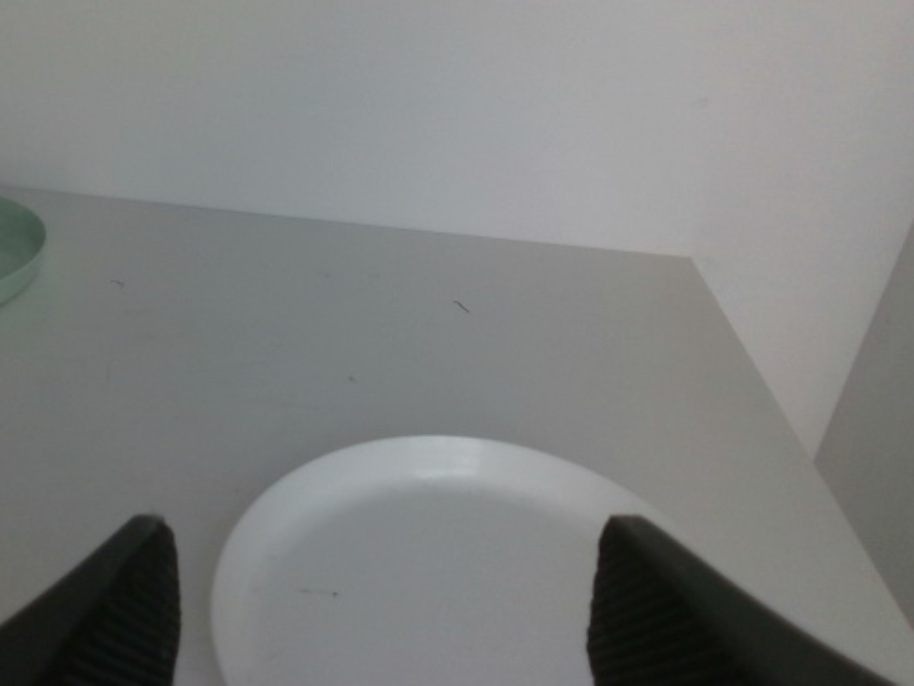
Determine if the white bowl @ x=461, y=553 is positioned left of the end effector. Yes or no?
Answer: no
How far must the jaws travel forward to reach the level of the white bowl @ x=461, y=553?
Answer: 20.3 centimeters
